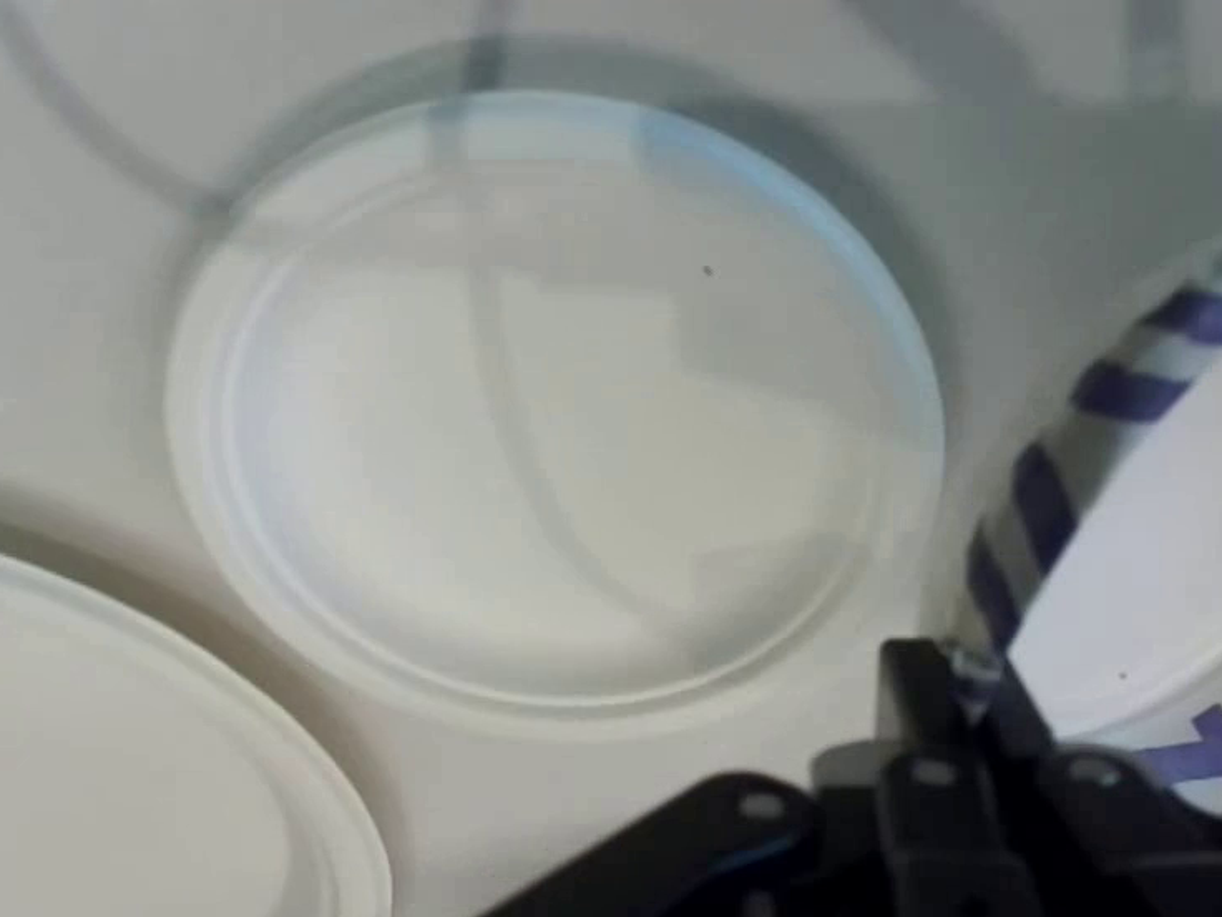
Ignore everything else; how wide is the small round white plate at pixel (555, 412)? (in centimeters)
14.5 cm
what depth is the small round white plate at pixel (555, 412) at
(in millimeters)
239 mm
